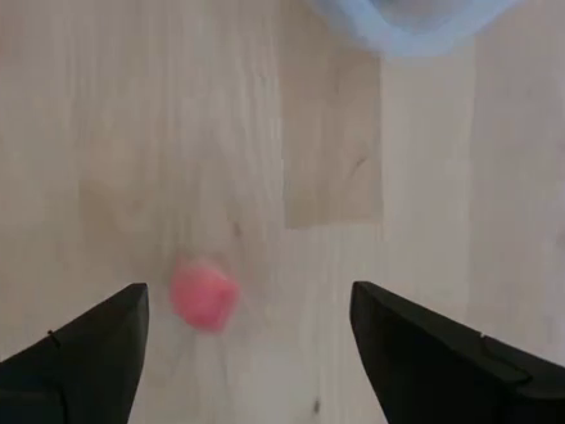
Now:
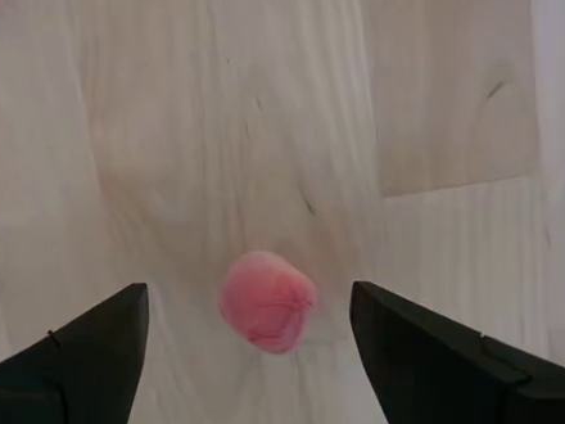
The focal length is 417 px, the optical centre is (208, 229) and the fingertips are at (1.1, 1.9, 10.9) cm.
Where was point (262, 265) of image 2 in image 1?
[203, 270]
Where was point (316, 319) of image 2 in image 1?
[236, 313]
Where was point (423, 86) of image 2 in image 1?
[315, 154]
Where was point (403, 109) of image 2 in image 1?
[303, 169]
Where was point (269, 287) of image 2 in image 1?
[208, 287]
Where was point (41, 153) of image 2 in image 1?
[32, 172]
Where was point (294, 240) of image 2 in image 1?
[225, 253]
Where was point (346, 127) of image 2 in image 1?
[265, 177]
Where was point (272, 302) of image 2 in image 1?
[211, 297]
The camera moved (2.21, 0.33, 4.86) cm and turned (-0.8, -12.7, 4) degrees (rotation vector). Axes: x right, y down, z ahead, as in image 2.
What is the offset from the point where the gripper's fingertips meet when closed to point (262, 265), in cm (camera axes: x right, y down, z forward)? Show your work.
Same point in image 1: (203, 270)
Lens distortion: small
Without the rotation = (203, 270) rotated by (0.8, 12.7, -4) degrees = (299, 262)
Disparity in x = 299 - 262 = 37 px
Pixels from centre = 299 - 208 = 91 px
Depth = (focal length * move right - pixels from centre * move ahead) / disparity = (417 * 2.21 - 91 * 4.86) / 37 = (921.57 - 442.26) / 37 = 479.31 / 37 = 13.0 cm
Right of the camera = (x - centre x) * depth / focal length = (262 - 208) * 13.0 / 417 = 1.7 cm
Down from the camera = (y - centre y) * depth / focal length = (265 - 229) * 13.0 / 417 = 1.1 cm
Offset = (right, down, depth) - fingertips = (1.7, 1.1, 13.0) - (1.1, 1.9, 10.9) = (0.6, -0.8, 2.1) cm
Is that point where the fingertips would close? no
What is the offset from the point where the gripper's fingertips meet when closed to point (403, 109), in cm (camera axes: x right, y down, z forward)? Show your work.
Same point in image 1: (303, 169)
Lens distortion: small
Without the rotation = (303, 169) rotated by (0.8, 12.7, -4) degrees = (402, 148)
Disparity in y = 148 - 109 = 39 px
Pixels from centre = 148 - 229 = -81 px
Depth = (focal length * move down - pixels from centre * move ahead) / disparity = (417 * 0.33 - (-81) * 4.86) / 39 = (137.61 - (-393.66)) / 39 = 531.27 / 39 = 13.6 cm
Right of the camera = (x - centre x) * depth / focal length = (403 - 208) * 13.6 / 417 = 6.4 cm
Down from the camera = (y - centre y) * depth / focal length = (109 - 229) * 13.6 / 417 = -3.9 cm
Offset = (right, down, depth) - fingertips = (6.4, -3.9, 13.6) - (1.1, 1.9, 10.9) = (5.3, -5.8, 2.7) cm
Is that point where the fingertips would close? no
